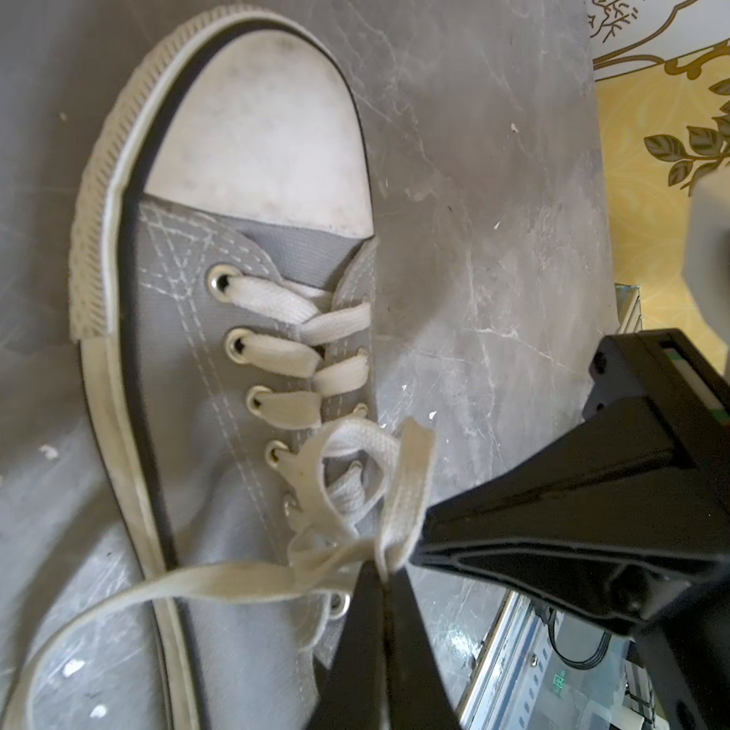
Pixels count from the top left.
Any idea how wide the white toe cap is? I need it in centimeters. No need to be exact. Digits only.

5

